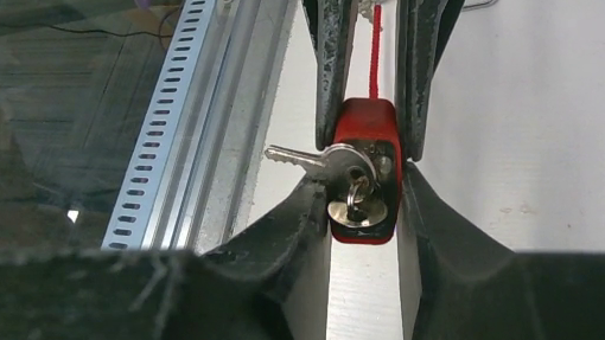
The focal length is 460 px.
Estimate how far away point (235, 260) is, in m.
0.072
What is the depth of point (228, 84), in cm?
41.5
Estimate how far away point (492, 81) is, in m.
0.351
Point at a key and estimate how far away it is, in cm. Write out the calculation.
Pixel: (341, 164)
Edges: (314, 179), (332, 145)
Apparent span = √((332 - 314)² + (179 - 145)²) = 38 px
True span ≈ 1.1 cm
Depth = focal length · true span / apparent span = 460 · 1.1 / 38 = 13.3 cm
